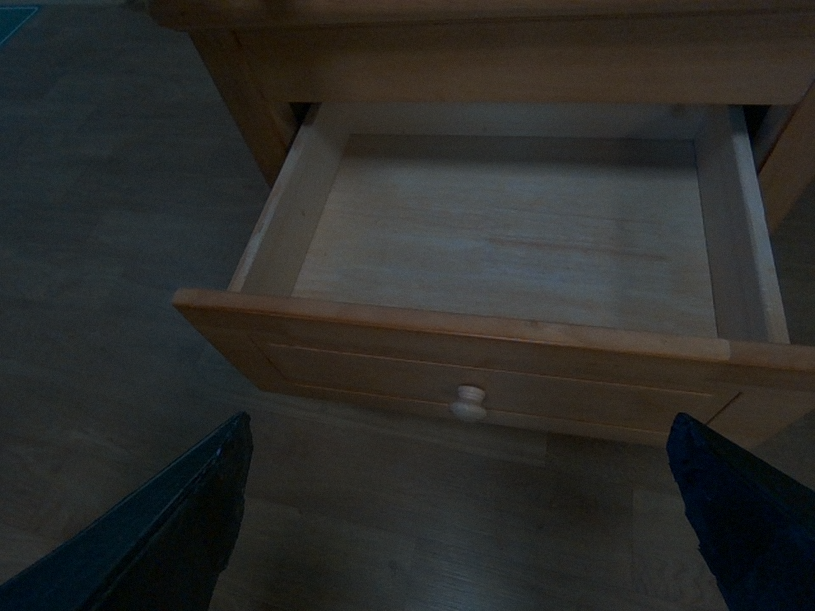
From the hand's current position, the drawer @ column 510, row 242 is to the right.
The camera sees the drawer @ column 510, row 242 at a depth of forty-two centimetres.
